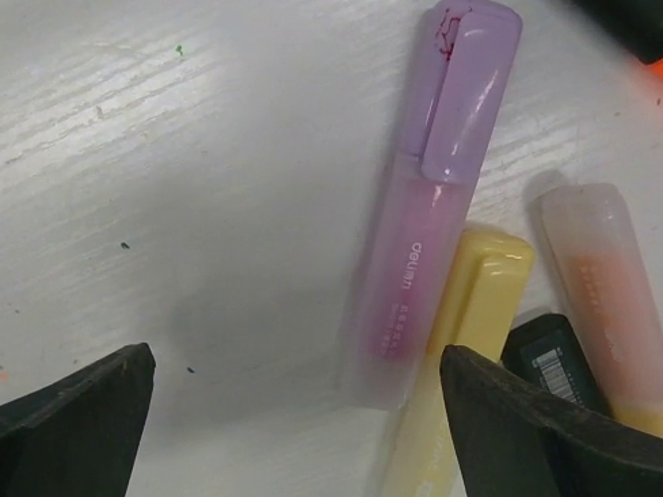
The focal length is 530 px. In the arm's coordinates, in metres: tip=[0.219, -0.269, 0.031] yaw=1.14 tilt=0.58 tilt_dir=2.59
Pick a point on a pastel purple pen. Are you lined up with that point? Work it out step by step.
Pastel purple pen: at (468, 52)
Going straight down, the gripper lands at: (293, 327)
Gap right in the image ≈ 0.045 m
Gap up in the image ≈ 0.079 m
Image right, in the arm's axes = (cos(yaw), sin(yaw)) = (cos(1.14), sin(1.14)) = (0.418, 0.909)
Image up, in the arm's axes = (-sin(yaw), cos(yaw)) = (-0.909, 0.418)
Move = gap right × image right + gap up × image up = 0.045 × (0.418, 0.909) + 0.079 × (-0.909, 0.418) = (-0.053, 0.074) m
Goal = tip + move = (0.219, -0.269) + (-0.053, 0.074) = (0.166, -0.195) m
Length of the move = √((-0.053)² + 0.074²) = 0.091 m
Lined up (within 0.02 m)? 0.091 ≥ 0.02, so no
